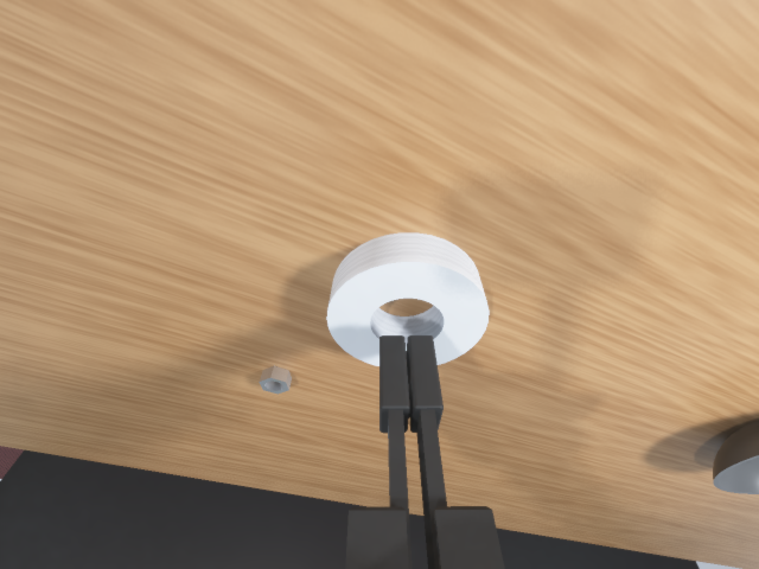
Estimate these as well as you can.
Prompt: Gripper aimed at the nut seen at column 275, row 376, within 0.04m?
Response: No.

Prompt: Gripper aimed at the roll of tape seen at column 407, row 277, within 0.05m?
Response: Yes.

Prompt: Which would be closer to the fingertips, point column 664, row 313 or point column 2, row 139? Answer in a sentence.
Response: Point column 664, row 313 is the closer one.

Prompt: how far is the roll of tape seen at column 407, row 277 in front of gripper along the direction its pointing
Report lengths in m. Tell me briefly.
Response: Looks like 0.013m.

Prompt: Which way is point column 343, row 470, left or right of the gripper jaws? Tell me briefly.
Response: Left, no doubt.

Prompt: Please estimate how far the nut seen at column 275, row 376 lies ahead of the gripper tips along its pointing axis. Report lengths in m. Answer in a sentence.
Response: That'd be 0.026m.

